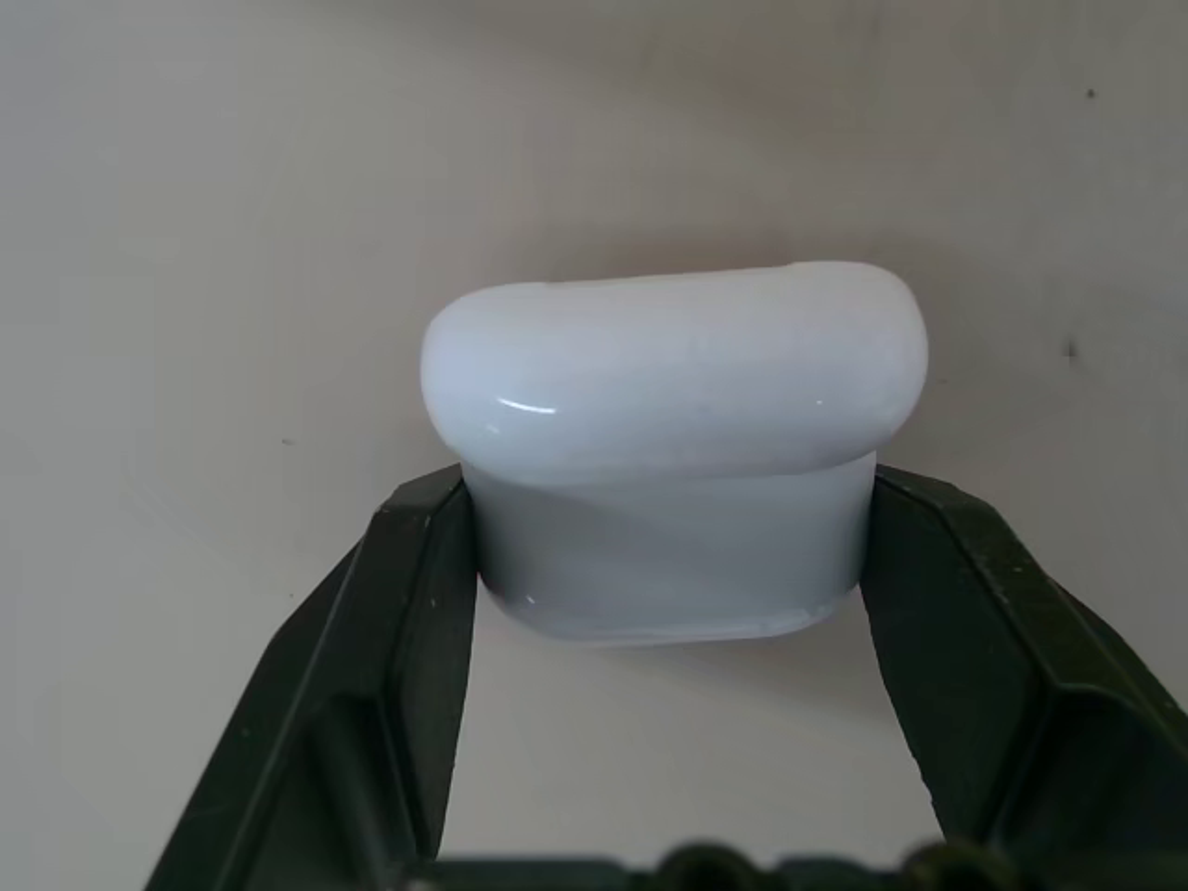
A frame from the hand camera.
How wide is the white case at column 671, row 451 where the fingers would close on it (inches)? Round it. 2
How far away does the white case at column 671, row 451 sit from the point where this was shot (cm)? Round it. 7
